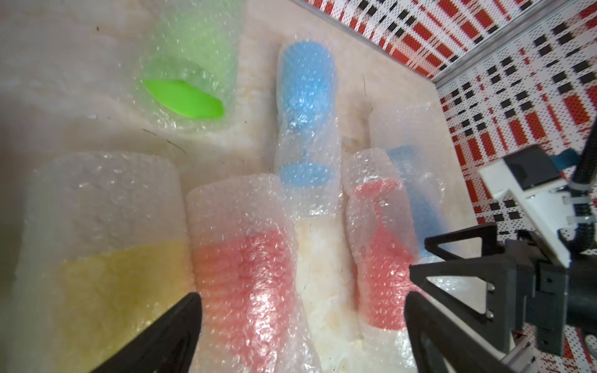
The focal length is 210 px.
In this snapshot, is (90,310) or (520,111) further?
(520,111)

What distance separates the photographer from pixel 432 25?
56.2cm

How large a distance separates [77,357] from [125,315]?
0.022 metres

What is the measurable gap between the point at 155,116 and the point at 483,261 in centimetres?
34.3

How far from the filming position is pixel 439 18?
0.548 meters

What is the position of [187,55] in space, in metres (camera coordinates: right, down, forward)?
(-0.100, -0.107, 0.184)

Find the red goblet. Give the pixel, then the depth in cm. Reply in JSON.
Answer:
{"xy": [387, 277], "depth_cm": 25.6}

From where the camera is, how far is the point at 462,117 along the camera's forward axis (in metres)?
0.671

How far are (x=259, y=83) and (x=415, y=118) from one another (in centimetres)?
28.1

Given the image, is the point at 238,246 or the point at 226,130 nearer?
the point at 238,246

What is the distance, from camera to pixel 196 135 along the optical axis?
24.9cm

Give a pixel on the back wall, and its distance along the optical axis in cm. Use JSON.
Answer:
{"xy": [403, 29], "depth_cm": 56.6}

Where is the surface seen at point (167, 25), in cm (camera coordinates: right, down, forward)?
(-12.4, -13.7, 19.3)

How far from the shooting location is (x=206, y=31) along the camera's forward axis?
0.205 m

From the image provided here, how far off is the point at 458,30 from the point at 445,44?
0.040 meters

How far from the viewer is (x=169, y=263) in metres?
0.148

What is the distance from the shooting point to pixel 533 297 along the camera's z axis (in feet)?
0.508

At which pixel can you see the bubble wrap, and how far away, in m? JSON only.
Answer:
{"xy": [106, 193], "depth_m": 0.128}

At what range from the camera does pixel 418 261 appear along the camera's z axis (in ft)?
0.875

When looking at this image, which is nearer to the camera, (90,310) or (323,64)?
(90,310)
